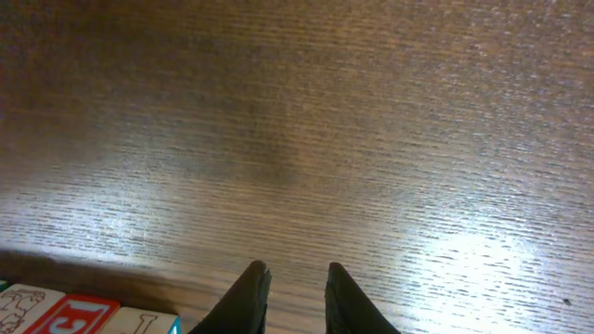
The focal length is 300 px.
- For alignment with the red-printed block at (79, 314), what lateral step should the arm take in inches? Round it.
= left 4
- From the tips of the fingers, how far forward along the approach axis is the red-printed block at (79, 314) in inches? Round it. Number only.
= 1
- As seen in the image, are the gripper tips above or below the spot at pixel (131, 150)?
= below
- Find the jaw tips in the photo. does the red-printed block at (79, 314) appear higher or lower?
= lower
